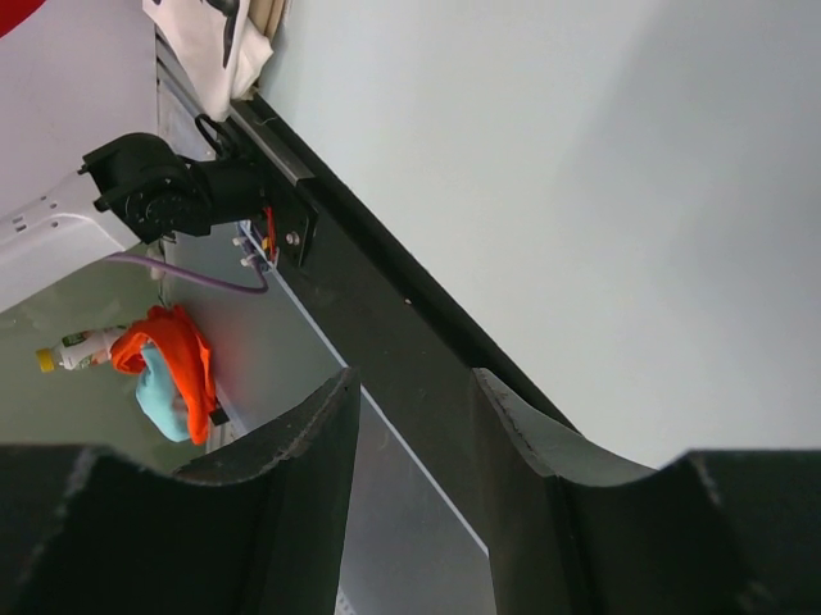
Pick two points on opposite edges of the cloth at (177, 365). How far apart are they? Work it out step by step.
Physical span ≈ 18.1 cm
Endpoints: (133, 323), (215, 401)
Span in the image = √((215 − 133)² + (401 − 323)²) = 113 px
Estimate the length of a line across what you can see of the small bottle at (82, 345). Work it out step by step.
Physical span ≈ 6.1 cm
Endpoints: (79, 333), (88, 367)
Span in the image = √((88 − 79)² + (367 − 333)²) = 35 px
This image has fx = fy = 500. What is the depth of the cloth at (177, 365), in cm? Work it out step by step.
Distance from the camera = focal length × physical span ÷ span in the image = 500 × 18.1 ÷ 113 = 80.1 cm
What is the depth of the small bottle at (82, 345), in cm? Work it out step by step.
Distance from the camera = focal length × physical span ÷ span in the image = 500 × 6.1 ÷ 35 = 87.1 cm
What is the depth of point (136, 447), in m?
1.472
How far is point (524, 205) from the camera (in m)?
0.289
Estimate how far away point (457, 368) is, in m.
0.365
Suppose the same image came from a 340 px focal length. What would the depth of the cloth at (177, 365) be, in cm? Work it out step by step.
Distance from the camera = focal length × physical span ÷ span in the image = 340 × 18.1 ÷ 113 = 54.5 cm
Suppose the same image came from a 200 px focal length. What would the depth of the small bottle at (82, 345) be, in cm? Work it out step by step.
Distance from the camera = focal length × physical span ÷ span in the image = 200 × 6.1 ÷ 35 = 34.9 cm
